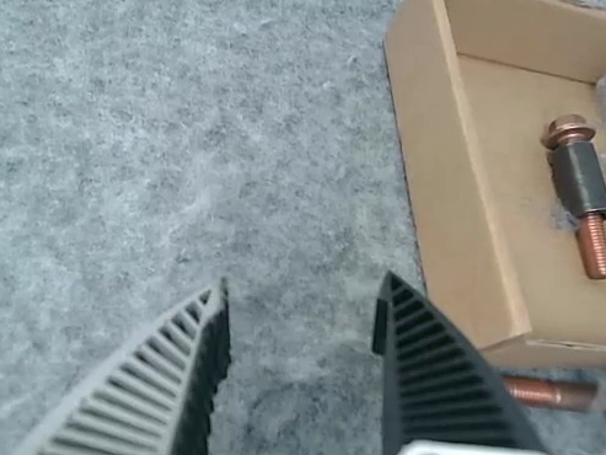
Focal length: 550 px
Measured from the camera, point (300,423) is seventeen centimetres away.
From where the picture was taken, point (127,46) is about twenty-two centimetres away.
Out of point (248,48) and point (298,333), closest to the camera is point (298,333).
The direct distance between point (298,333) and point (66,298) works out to seven centimetres.
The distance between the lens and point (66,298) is seventeen centimetres.
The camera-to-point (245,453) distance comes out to sixteen centimetres.
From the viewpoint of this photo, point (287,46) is twenty-five centimetres away.
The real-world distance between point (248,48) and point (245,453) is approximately sixteen centimetres.
